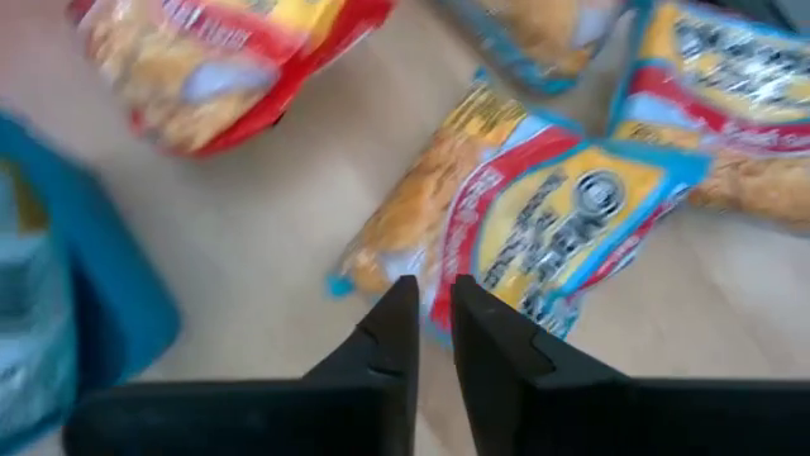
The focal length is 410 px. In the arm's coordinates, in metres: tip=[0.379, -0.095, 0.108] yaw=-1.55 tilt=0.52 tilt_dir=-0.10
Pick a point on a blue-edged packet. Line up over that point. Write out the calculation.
Blue-edged packet: pixel (532, 228)
Where the gripper would land: (408, 294)
Error right in the picture ≈ 0.052 m
Error up in the picture ≈ 0.029 m
Picture right, in the arm's axes = (cos(yaw), sin(yaw)) = (cos(-1.55), sin(-1.55)) = (0.021, -1.000)
Picture up, in the arm's axes = (-sin(yaw), cos(yaw)) = (1.000, 0.021)
Move = error right × picture right + error up × picture up = 0.052 × (0.021, -1.000) + 0.029 × (1.000, 0.021) = (0.030, -0.051) m
New position = tip + move = (0.379, -0.095) + (0.030, -0.051) = (0.409, -0.146) m
Distance to move = √(0.030² + (-0.051)²) = 0.059 m
Already lined up (within 0.02 m)? 0.059 ≥ 0.02, so no
